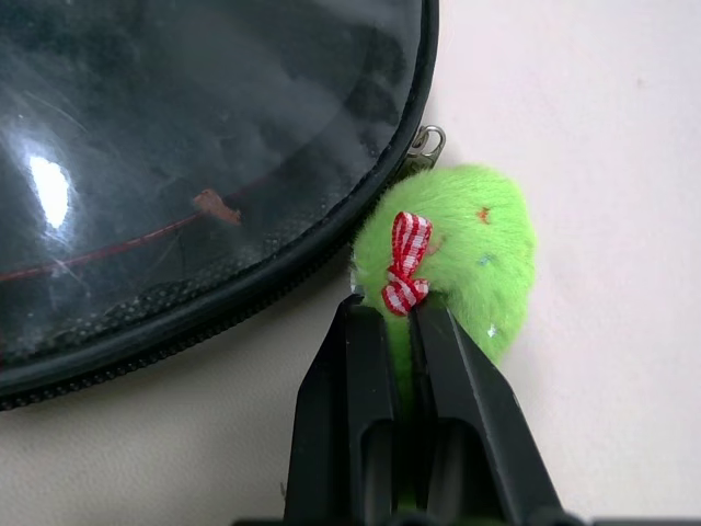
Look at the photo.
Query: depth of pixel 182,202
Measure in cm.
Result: 8.6
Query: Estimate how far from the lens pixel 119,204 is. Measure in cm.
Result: 8.4
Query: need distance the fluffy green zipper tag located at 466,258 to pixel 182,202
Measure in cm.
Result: 5.8
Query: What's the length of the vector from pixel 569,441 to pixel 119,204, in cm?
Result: 11.7
